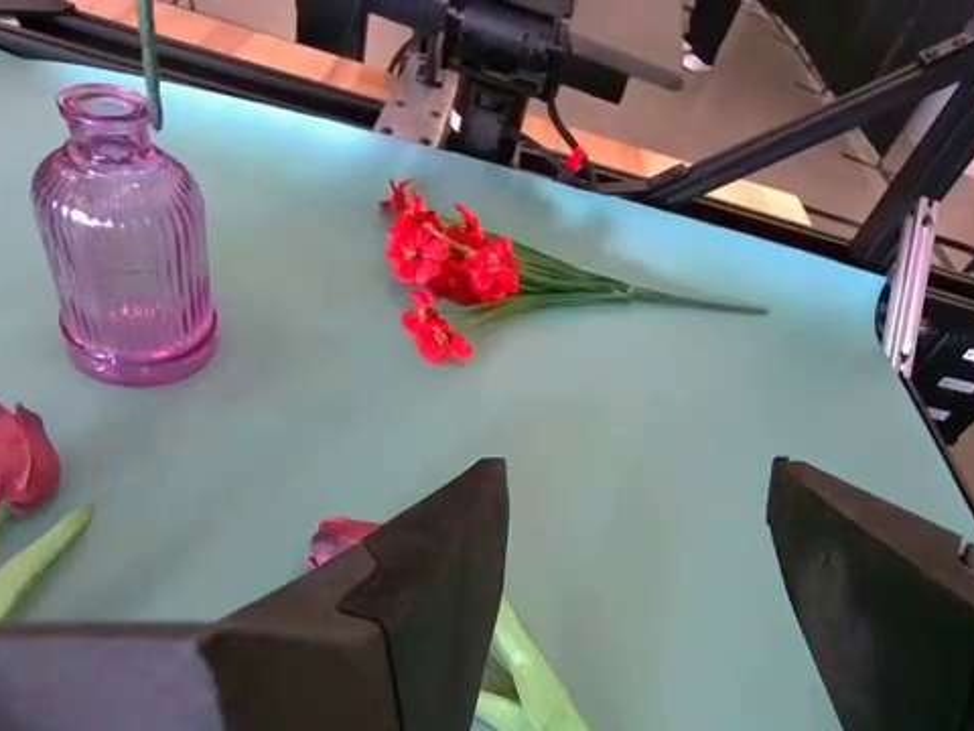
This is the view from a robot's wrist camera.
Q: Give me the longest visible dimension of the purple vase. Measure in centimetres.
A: Around 13.2 cm, longest side.
